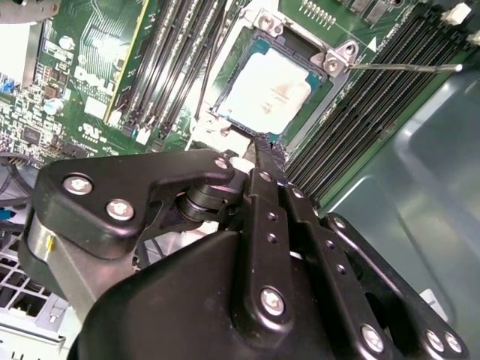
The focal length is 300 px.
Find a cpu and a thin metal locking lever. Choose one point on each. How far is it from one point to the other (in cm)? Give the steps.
Cpu: pixel (269, 89), depth ~ 18.3 cm
Thin metal locking lever: pixel (405, 67), depth ~ 13.4 cm
Difference in the image plane ~ 5.7 cm
Depth difference = 18.3 - 13.4 = 4.9 cm
Straight-line distance = sqrt(difference in the image plane**2 + depth difference**2) = sqrt(5.7**2 + 4.9**2) = 7.5 cm
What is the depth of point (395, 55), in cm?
17.5
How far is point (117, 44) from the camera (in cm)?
17.9
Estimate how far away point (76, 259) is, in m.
0.07
